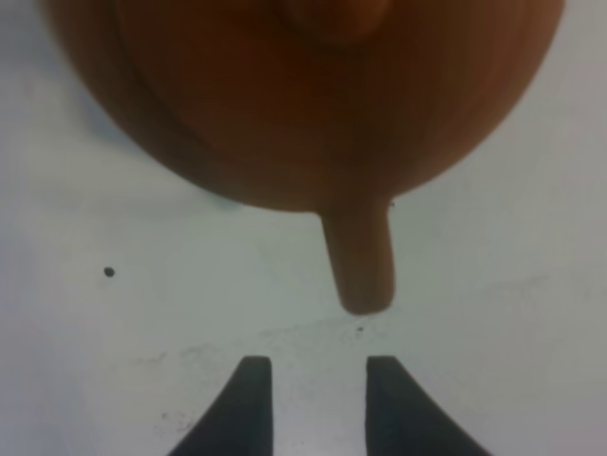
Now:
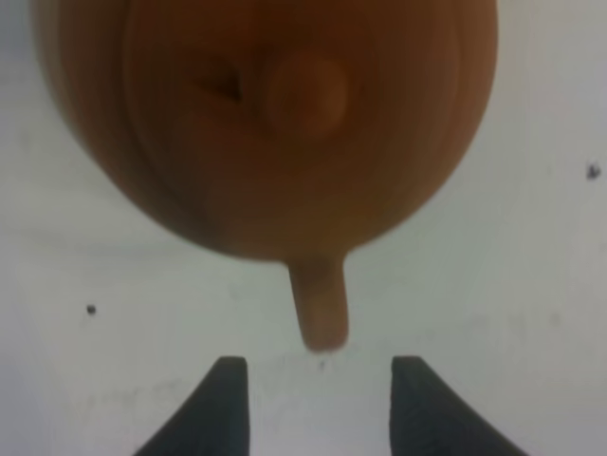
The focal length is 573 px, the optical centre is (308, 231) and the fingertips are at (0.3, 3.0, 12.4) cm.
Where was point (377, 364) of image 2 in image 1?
[424, 332]
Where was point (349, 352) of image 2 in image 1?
[391, 318]
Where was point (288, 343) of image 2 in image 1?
[324, 306]
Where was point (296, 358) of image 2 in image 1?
[331, 324]
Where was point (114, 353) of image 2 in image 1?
[135, 318]
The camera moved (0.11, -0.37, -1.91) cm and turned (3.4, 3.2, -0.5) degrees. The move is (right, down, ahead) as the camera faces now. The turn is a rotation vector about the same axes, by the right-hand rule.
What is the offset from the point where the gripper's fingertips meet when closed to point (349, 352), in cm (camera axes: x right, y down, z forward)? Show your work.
Same point in image 1: (391, 318)
Lens distortion: small
With the camera's turn undone = (391, 318) rotated by (-3.4, -3.2, 0.5) degrees = (358, 353)
Disparity in x = 358 − 349 = 9 px, too small to triangulate
Estimated depth ≈ 21.3 cm
Right of the camera = (x − centre x) × depth / focal length = (349 − 308) × 21.3 / 573 = 1.5 cm
Down from the camera = (y − centre y) × depth / focal length = (352 − 231) × 21.3 / 573 = 4.5 cm
Offset = (right, down, depth) − fingertips = (1.5, 4.5, 21.3) − (0.3, 3.0, 12.4) = (1.2, 1.5, 8.9) cm
Would the fingertips close on that exact spot? no
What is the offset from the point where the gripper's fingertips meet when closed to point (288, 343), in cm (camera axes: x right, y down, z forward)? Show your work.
Same point in image 1: (324, 306)
Lens distortion: small
With the camera's turn undone = (324, 306) rotated by (-3.4, -3.2, 0.5) degrees = (291, 341)
Disparity in x = 291 − 288 = 3 px, too small to triangulate
Estimated depth ≈ 20.7 cm
Right of the camera = (x − centre x) × depth / focal length = (288 − 308) × 20.7 / 573 = -0.7 cm
Down from the camera = (y − centre y) × depth / focal length = (343 − 231) × 20.7 / 573 = 4.0 cm
Offset = (right, down, depth) − fingertips = (-0.7, 4.0, 20.7) − (0.3, 3.0, 12.4) = (-1.0, 1.0, 8.3) cm
Would the fingertips close on that exact spot? no
